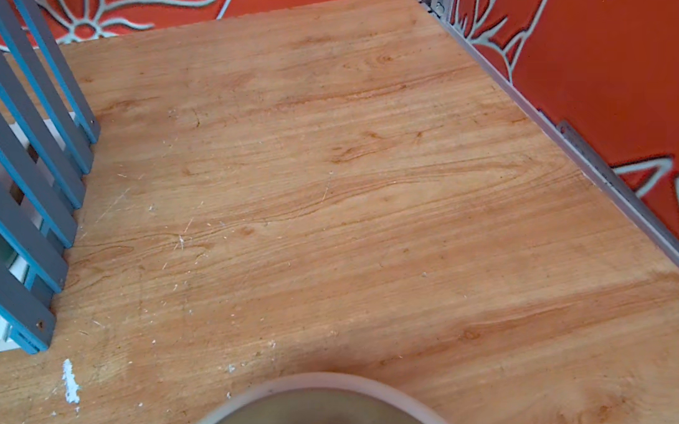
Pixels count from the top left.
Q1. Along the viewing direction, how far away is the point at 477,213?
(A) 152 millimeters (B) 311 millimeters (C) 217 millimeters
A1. B

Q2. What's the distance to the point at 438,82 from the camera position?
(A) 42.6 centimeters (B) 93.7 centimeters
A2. A

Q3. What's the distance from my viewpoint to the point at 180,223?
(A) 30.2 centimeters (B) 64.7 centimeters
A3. A

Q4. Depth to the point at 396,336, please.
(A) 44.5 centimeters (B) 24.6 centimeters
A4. B

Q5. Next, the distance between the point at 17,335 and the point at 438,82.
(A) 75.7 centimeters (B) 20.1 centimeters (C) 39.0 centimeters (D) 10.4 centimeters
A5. C

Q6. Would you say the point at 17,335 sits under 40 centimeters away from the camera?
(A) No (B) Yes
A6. B

